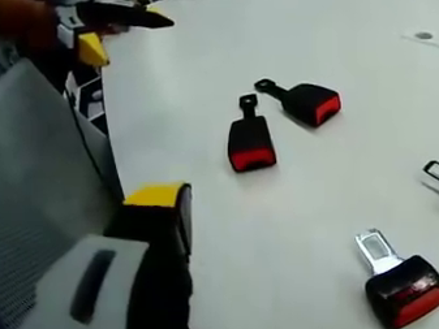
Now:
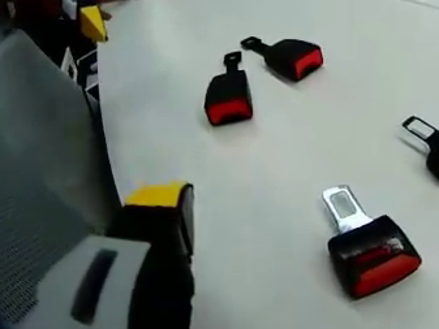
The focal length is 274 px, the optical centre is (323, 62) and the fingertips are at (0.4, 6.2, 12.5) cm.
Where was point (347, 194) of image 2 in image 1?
[378, 237]
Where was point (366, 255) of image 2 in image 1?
[403, 292]
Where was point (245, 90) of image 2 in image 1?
[267, 137]
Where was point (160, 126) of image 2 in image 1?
[178, 167]
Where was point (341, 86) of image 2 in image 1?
[359, 131]
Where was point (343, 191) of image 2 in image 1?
[374, 235]
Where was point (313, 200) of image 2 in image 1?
[346, 245]
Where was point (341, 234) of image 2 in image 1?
[377, 275]
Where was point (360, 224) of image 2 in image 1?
[394, 265]
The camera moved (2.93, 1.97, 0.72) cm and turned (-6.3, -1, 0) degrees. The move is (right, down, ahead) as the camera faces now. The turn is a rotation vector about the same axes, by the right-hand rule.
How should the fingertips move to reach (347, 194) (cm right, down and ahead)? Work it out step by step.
Match in image 1: (378, 237)
Lens distortion: too large to triangulate
Estimated depth ≈ 19.1 cm
Right of the camera ≈ 1.8 cm
Down from the camera ≈ 10.1 cm
From the fingertips = (right, down, depth) - fingertips = (1.8, 10.1, 19.1) - (0.4, 6.2, 12.5) = (1.4, 3.9, 6.6) cm
Between the fingers? no
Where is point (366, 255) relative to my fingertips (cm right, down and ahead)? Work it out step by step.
Match in image 1: (403, 292)
Lens distortion: too large to triangulate
Estimated depth ≈ 13.1 cm
Right of the camera ≈ 2.5 cm
Down from the camera ≈ 11.5 cm
From the fingertips = (right, down, depth) - fingertips = (2.5, 11.5, 13.1) - (0.4, 6.2, 12.5) = (2.1, 5.3, 0.6) cm
Between the fingers? no
